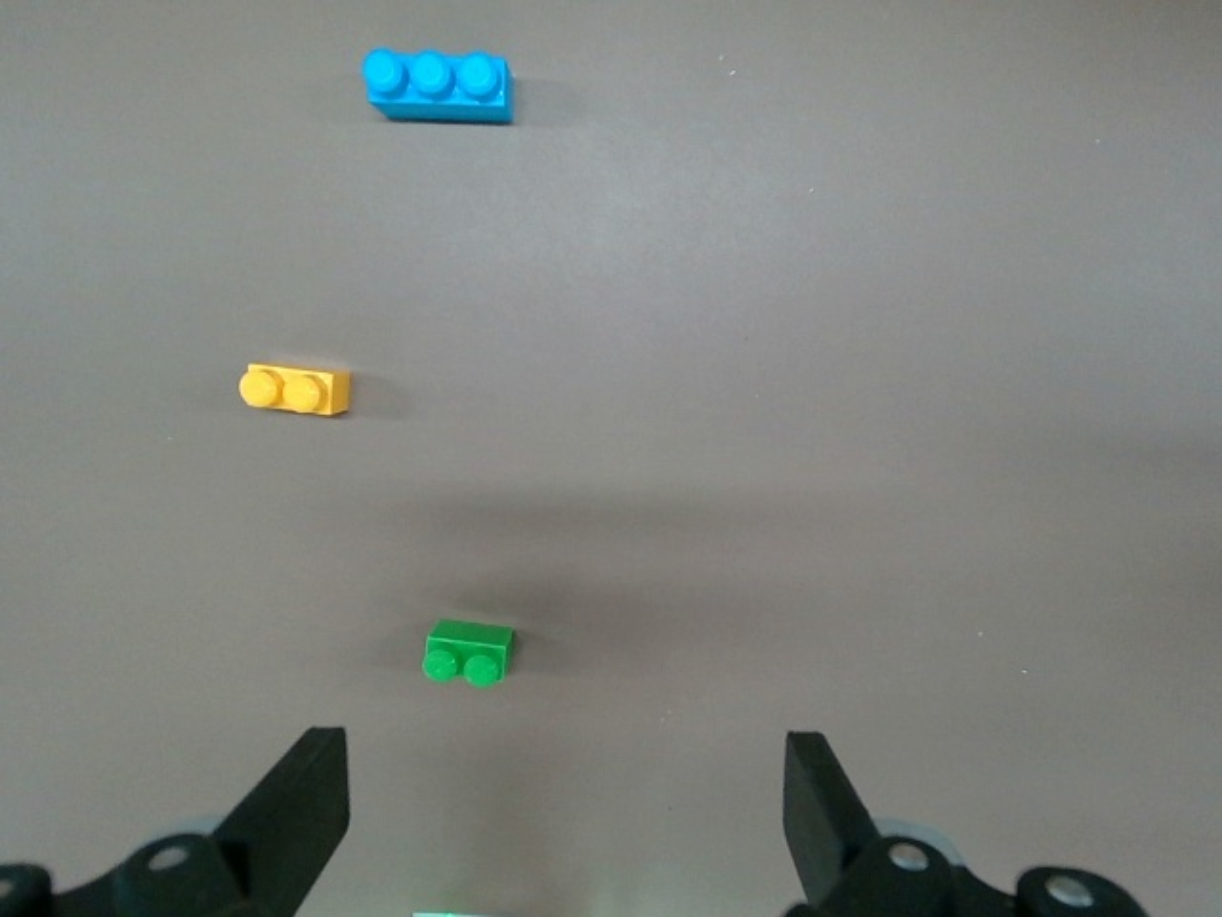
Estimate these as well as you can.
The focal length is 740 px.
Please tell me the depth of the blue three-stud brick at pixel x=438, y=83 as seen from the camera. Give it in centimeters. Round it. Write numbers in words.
Forty-nine centimetres
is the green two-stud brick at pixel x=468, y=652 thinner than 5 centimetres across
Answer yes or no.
No
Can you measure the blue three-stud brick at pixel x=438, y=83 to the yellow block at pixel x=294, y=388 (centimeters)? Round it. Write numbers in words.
Twenty-three centimetres
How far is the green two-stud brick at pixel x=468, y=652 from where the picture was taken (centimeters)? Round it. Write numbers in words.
Fifty-eight centimetres
